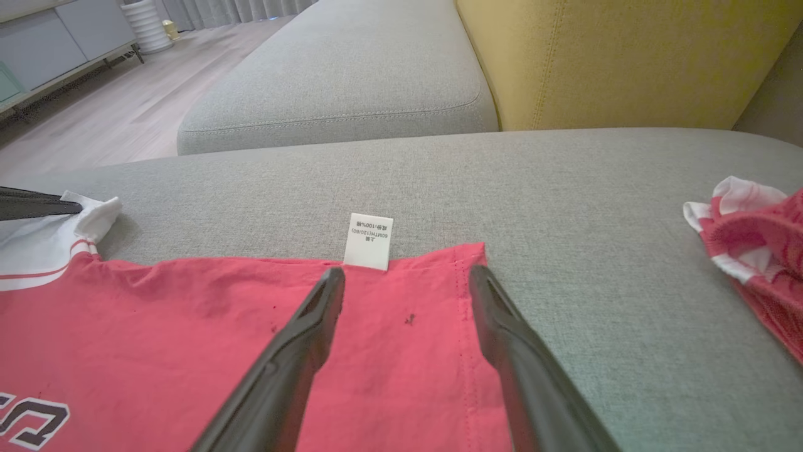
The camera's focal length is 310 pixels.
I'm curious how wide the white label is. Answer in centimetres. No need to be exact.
3 cm
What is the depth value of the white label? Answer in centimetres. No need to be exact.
20 cm
